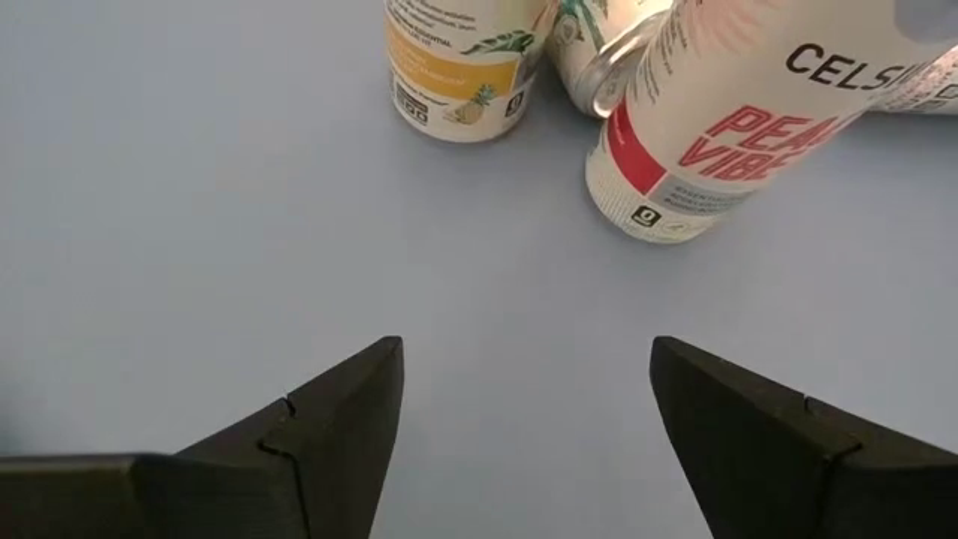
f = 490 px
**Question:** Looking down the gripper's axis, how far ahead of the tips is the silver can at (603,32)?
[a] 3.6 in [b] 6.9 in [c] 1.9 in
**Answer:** a

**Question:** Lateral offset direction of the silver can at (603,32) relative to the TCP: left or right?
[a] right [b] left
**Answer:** a

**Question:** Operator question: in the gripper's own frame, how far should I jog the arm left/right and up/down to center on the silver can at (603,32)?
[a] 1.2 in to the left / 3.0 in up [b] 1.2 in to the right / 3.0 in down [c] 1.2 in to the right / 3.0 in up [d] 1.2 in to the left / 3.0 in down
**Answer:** c

